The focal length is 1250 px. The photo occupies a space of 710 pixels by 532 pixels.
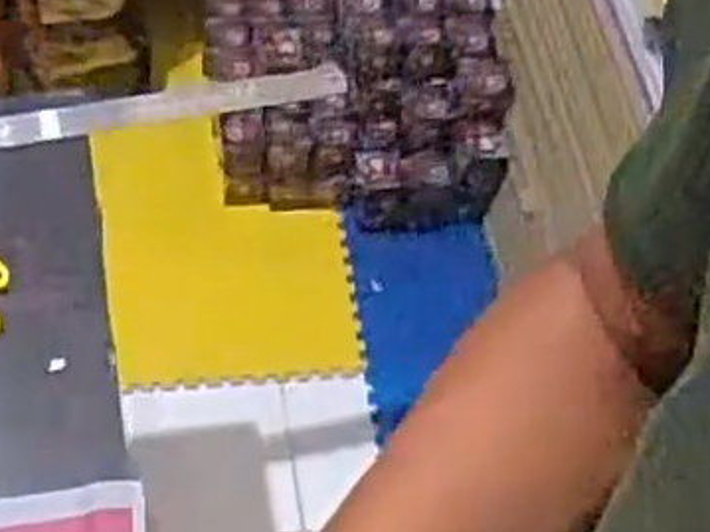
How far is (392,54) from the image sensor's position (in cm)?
170.7

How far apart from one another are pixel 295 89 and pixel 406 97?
0.720m

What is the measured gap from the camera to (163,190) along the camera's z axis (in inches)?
67.65

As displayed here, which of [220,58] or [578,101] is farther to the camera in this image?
[220,58]

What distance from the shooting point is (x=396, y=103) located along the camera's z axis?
1.709 meters

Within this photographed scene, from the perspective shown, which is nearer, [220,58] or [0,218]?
[0,218]

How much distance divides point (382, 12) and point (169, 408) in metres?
0.607

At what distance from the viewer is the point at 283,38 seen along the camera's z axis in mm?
1730

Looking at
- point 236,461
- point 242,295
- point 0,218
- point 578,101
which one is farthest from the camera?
point 242,295

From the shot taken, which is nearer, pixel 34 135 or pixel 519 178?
pixel 34 135

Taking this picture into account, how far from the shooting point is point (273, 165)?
1737 mm

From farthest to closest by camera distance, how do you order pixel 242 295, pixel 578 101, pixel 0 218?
pixel 242 295 > pixel 578 101 > pixel 0 218

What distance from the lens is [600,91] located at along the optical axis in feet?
4.908

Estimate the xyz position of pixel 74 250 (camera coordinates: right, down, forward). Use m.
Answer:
(-0.209, -0.011, 0.920)

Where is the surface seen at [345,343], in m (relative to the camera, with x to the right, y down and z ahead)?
(-0.015, 0.115, 1.893)

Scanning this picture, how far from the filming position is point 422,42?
1702mm

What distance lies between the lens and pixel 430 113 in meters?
1.711

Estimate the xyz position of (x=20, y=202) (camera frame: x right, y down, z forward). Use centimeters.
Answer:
(-25.4, -4.8, 93.7)

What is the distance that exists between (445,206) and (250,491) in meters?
0.468

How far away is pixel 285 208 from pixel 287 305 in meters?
0.160

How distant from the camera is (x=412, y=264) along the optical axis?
68.99 inches

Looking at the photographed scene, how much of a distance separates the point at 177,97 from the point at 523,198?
2.238ft

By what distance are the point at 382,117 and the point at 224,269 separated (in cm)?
32.0
